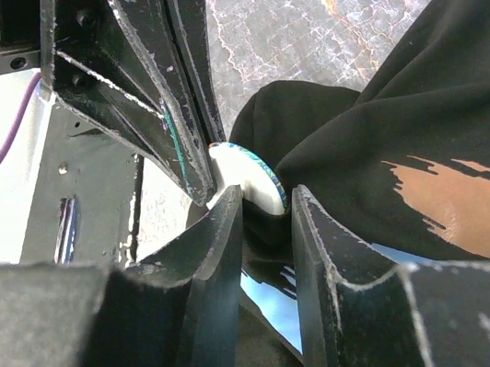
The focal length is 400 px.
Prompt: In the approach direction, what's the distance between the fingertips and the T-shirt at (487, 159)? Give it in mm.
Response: 18 mm

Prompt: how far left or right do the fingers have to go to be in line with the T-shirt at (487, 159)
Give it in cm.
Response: Right 9.1 cm

